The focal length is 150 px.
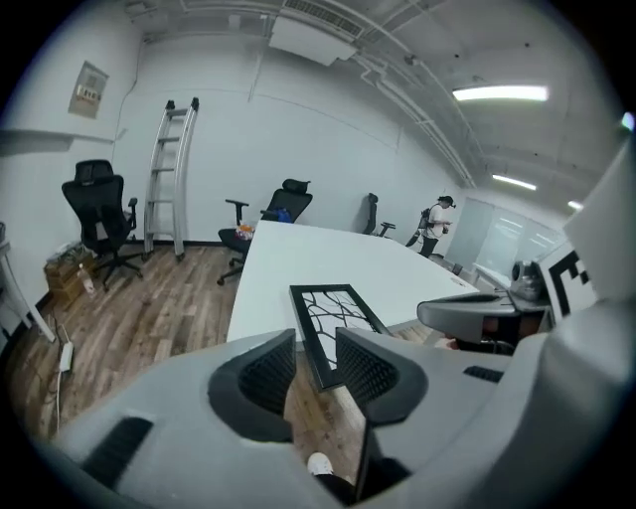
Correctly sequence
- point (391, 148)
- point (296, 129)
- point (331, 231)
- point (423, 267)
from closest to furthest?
point (423, 267) → point (331, 231) → point (296, 129) → point (391, 148)

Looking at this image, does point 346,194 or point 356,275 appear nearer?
point 356,275

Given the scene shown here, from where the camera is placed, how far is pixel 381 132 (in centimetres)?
205.2

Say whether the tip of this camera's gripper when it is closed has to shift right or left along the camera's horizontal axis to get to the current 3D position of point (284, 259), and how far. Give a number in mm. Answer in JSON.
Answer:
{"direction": "left", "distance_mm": 82}

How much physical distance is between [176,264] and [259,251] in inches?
66.80

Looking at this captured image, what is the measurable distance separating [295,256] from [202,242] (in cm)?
210.7

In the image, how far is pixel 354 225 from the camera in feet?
8.633

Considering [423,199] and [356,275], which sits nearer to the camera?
[356,275]

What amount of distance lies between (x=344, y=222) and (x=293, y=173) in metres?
1.151

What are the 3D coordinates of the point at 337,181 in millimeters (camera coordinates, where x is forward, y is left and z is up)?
(2181, -331, 1119)

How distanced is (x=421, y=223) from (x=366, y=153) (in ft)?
5.073

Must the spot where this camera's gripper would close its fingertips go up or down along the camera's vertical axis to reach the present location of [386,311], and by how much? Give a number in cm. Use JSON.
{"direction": "down", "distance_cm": 5.5}

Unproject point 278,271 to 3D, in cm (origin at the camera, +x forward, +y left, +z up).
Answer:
(29.8, 7.5, -3.7)

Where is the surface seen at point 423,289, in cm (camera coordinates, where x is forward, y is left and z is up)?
(36.2, -30.1, -10.1)

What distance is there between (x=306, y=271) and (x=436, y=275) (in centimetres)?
50.0

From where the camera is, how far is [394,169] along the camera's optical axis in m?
2.434

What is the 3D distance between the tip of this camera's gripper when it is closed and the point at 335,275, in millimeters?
231

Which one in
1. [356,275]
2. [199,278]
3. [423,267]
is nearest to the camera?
[356,275]

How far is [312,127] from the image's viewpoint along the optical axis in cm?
172.0

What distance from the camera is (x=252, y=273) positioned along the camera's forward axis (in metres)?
0.268

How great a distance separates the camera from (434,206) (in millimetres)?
2121

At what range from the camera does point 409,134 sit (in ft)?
7.319

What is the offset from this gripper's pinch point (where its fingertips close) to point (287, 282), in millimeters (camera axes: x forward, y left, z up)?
(163, 60, -1)

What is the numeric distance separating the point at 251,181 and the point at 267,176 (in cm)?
21.8

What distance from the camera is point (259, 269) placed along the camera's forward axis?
287mm

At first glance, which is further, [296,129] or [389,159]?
[389,159]

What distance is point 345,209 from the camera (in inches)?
95.85
